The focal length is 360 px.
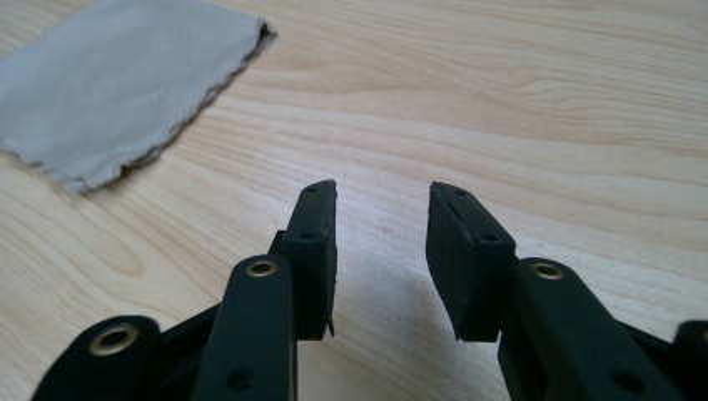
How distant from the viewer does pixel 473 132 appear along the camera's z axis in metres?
0.15

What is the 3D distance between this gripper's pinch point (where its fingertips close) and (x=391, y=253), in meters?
0.02

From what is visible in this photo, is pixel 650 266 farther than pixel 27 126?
No

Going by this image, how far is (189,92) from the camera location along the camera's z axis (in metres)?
0.18

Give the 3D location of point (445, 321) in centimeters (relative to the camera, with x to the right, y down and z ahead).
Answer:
(2.9, 3.8, 11.3)

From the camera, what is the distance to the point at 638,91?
0.529ft

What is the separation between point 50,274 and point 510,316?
155mm

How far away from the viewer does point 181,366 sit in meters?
0.06

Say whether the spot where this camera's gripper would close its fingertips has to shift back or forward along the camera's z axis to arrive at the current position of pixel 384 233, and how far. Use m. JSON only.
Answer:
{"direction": "forward", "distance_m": 0.020}

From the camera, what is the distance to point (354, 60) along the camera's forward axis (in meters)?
0.19

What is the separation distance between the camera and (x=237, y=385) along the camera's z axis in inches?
1.96

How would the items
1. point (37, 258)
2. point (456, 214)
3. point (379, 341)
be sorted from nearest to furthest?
1. point (456, 214)
2. point (379, 341)
3. point (37, 258)

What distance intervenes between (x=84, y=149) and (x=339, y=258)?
12.9 cm

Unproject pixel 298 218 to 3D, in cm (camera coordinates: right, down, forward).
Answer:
(-1.3, 0.4, 8.4)

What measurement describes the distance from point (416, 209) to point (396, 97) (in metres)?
0.06

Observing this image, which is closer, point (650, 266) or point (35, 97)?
point (650, 266)

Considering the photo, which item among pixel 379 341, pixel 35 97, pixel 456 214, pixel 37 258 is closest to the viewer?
pixel 456 214

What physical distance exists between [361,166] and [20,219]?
0.14 meters

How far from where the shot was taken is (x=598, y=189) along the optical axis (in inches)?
5.32

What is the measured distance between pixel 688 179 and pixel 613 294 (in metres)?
0.06

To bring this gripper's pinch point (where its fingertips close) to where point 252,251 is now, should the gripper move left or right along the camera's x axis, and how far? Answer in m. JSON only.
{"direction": "left", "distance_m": 0.045}

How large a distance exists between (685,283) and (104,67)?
27.5cm

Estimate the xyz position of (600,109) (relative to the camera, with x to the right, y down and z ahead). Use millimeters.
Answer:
(107, -40, 157)

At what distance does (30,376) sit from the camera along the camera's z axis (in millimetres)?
114

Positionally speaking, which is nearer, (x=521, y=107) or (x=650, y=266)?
(x=650, y=266)

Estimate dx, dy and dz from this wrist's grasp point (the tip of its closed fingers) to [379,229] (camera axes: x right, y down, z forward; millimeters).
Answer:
(1, 4, 20)

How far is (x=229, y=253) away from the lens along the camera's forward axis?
13.2 centimetres
